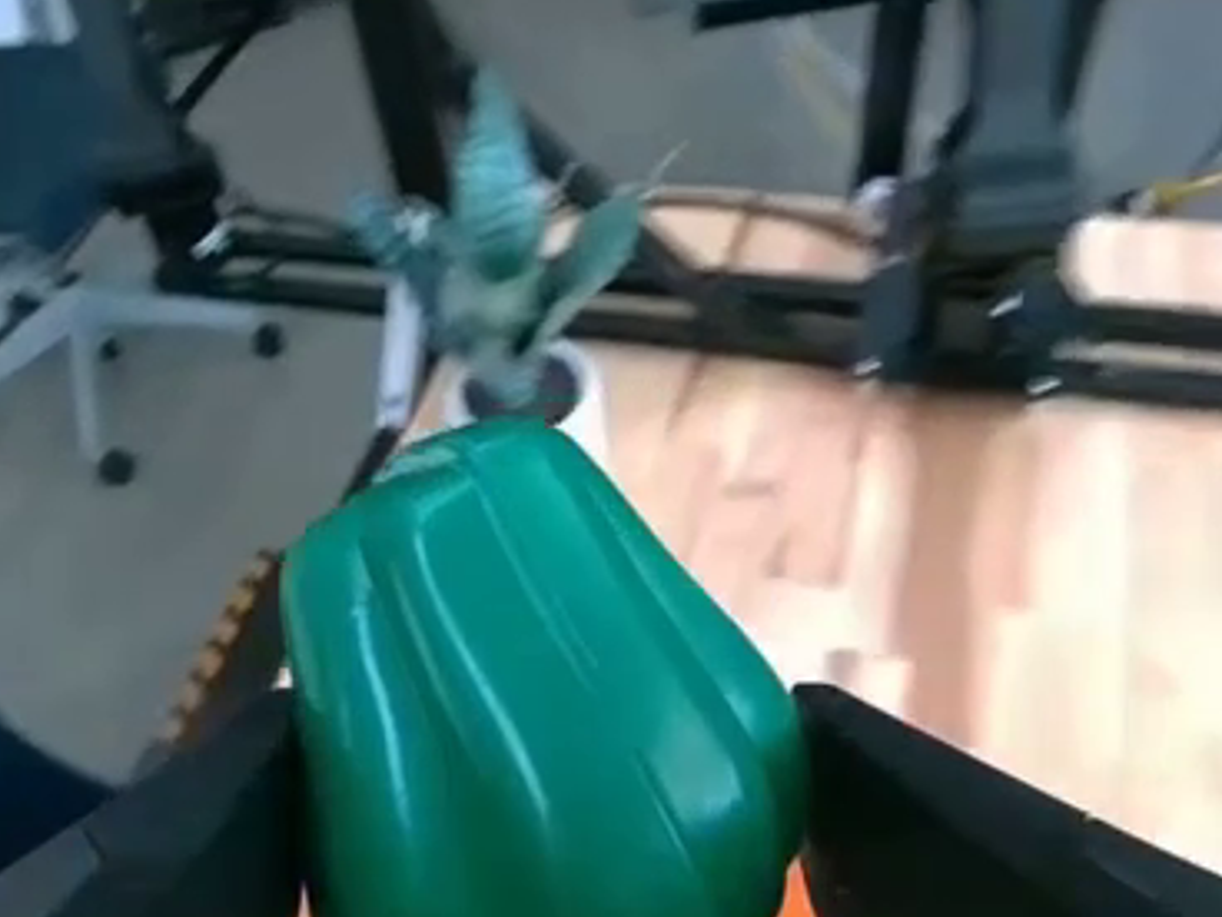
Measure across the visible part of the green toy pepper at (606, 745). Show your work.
Actual size ~ 4.1 cm
Edges: (309, 774), (795, 727)
Size in the image = sqrt((795 - 309)**2 + (774 - 727)**2) = 488 px
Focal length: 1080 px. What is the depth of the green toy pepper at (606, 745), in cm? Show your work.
Distance = focal length * actual size / size in the image = 1080 * 4.1 / 488 = 9.1 cm
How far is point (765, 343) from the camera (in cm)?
75.5
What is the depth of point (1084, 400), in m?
0.696
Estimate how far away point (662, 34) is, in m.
2.662
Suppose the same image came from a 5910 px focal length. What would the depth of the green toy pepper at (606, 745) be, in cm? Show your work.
Distance = focal length * actual size / size in the image = 5910 * 4.1 / 488 = 49.7 cm
